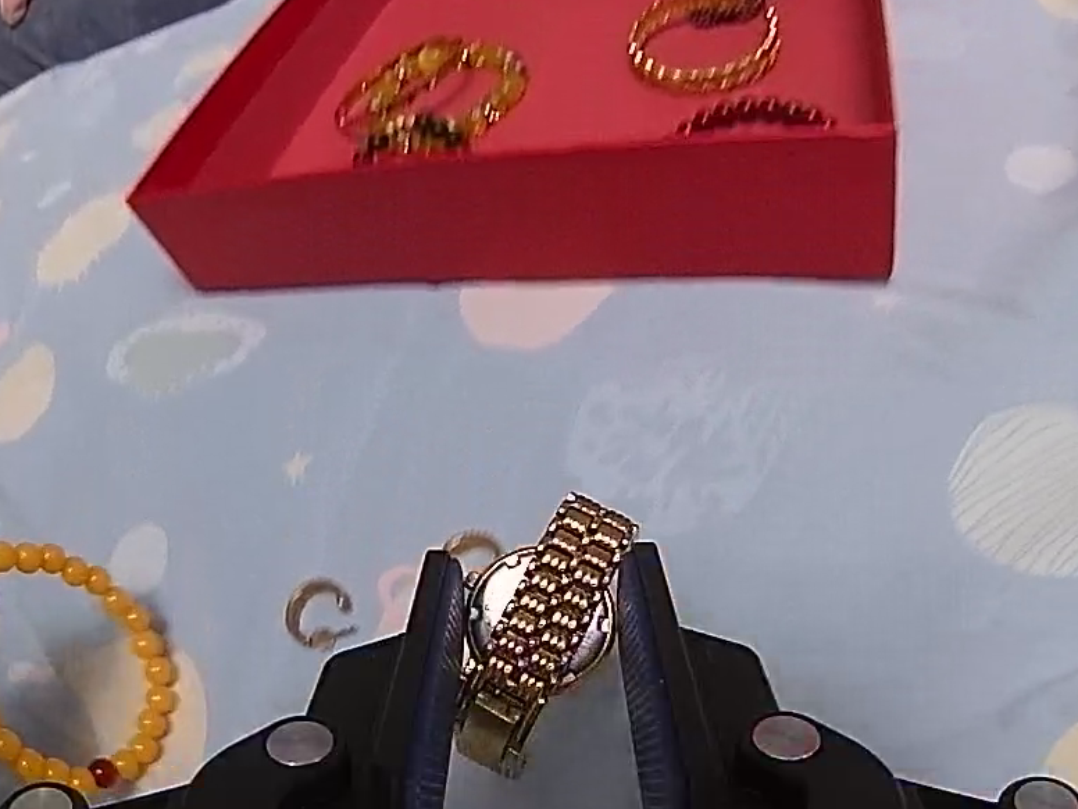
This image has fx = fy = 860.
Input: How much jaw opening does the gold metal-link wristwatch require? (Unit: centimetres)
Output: 1.3 centimeters
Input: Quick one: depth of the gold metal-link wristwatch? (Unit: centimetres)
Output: 12.5 centimeters
